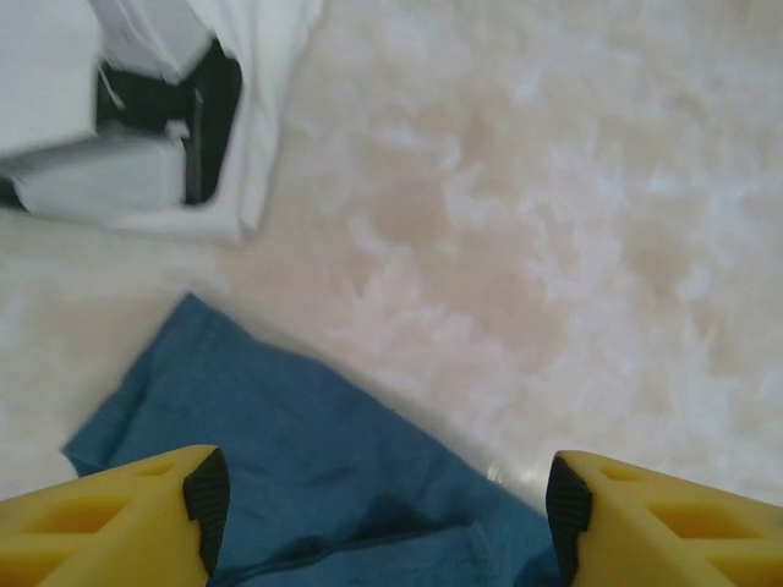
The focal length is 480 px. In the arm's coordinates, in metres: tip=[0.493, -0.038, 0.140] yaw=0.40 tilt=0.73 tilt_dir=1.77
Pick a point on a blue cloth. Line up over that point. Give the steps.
Blue cloth: pixel (349, 498)
Where the gripper would land: (338, 447)
Error right in the picture ~ 0.004 m
Error up in the picture ~ -0.020 m
Picture right, in the arm's axes = (cos(yaw), sin(yaw)) = (cos(0.40), sin(0.40)) = (0.921, 0.389)
Picture up, in the arm's axes = (-sin(yaw), cos(yaw)) = (-0.389, 0.921)
Move = error right * picture right + error up * picture up = 0.004 * (0.921, 0.389) + (-0.020) * (-0.389, 0.921) = (0.011, -0.017) m
Target = tip + move = (0.493, -0.038) + (0.011, -0.017) = (0.504, -0.055) m
Distance to move = sqrt(0.011**2 + (-0.017)**2) = 0.02025 m
Lined up already (within 0.02 m)? 0.02025 >= 0.02, so no
